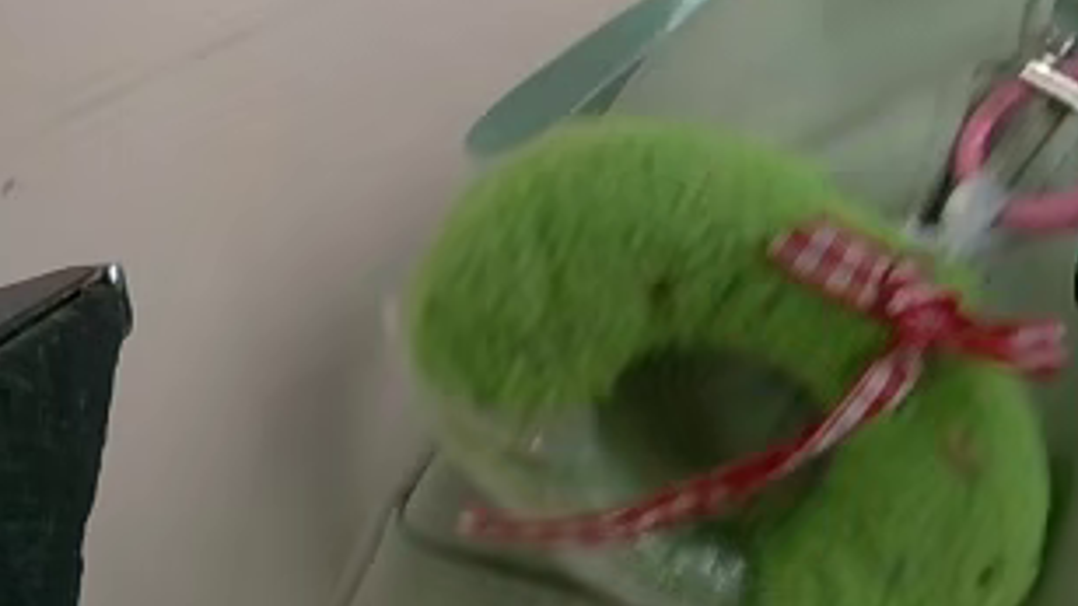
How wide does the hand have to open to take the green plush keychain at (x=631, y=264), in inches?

Best guess: 2 in.

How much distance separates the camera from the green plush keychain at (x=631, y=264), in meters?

It's 0.15 m away.

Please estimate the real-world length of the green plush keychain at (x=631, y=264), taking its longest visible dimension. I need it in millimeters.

My estimate is 75 mm.

